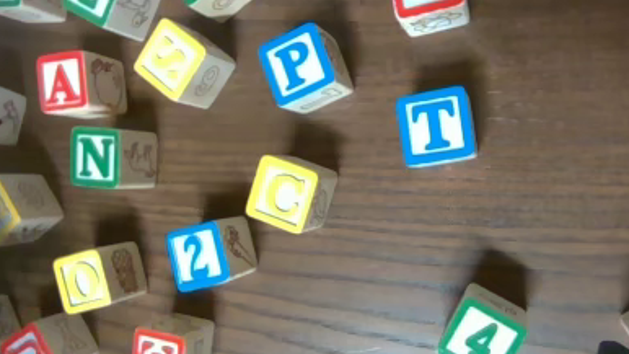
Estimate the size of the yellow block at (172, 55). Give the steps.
Physical size: about 3.0 cm
Edges: (153, 85), (187, 33)
Size in pixels = sqrt((187 - 153)^2 + (85 - 33)^2) = 62 px
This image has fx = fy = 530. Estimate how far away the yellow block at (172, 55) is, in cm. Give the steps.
Depth = focal length * physical size / size in pixels = 530 * 3.0 / 62 = 25.6 cm
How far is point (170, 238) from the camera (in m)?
0.258
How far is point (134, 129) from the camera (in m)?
0.294
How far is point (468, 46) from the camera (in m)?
0.248
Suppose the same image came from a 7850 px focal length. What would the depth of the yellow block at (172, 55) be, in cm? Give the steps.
Depth = focal length * physical size / size in pixels = 7850 * 3.0 / 62 = 379.8 cm
